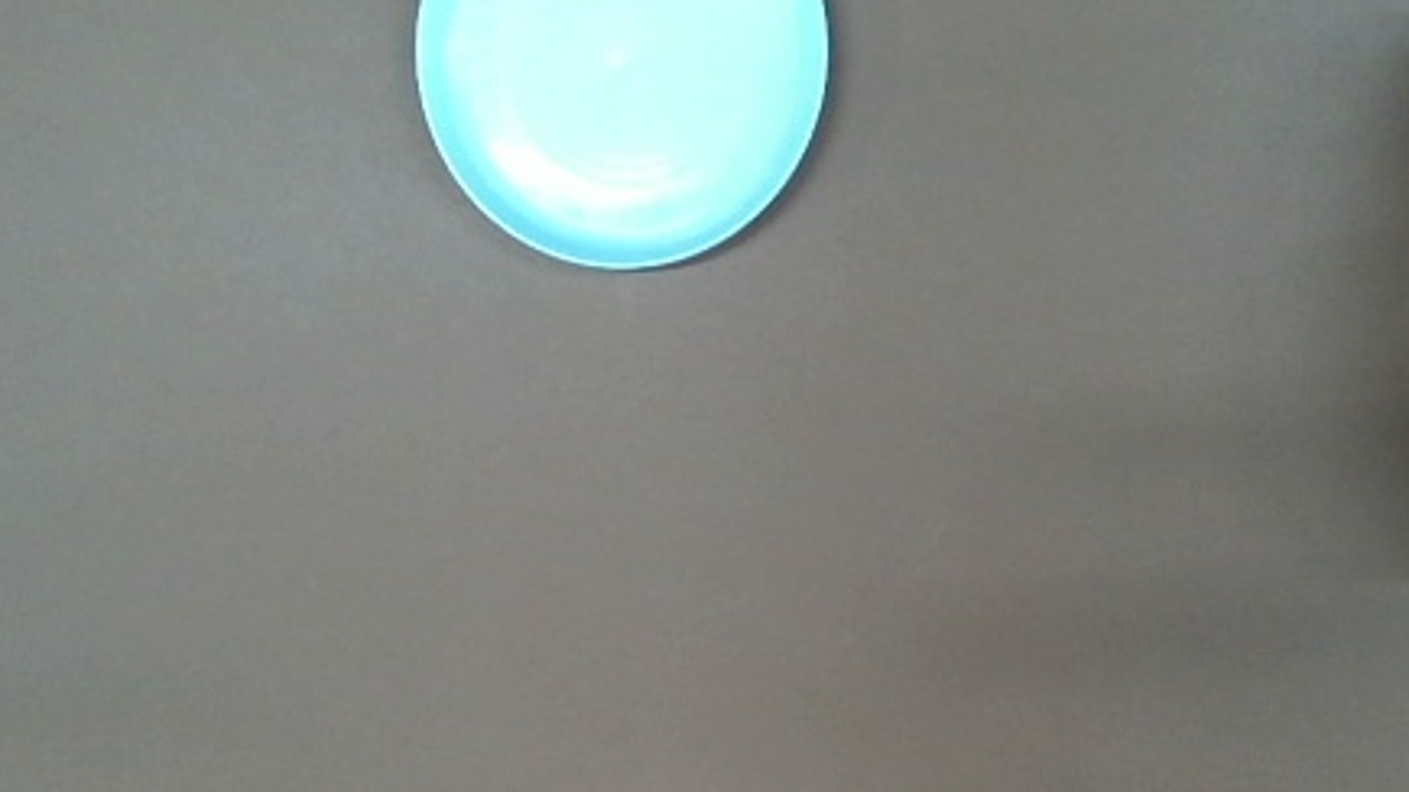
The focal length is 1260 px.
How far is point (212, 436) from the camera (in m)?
0.62
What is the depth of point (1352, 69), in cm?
55.4
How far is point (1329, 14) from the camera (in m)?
0.55
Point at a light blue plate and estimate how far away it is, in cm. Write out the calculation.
Pixel: (621, 17)
Edge pixels: (417, 50), (826, 50)
Apparent size = 826 - 417 = 409 px
Real size ≈ 18.4 cm
Depth = focal length × real size / apparent size = 1260 × 18.4 / 409 = 56.7 cm
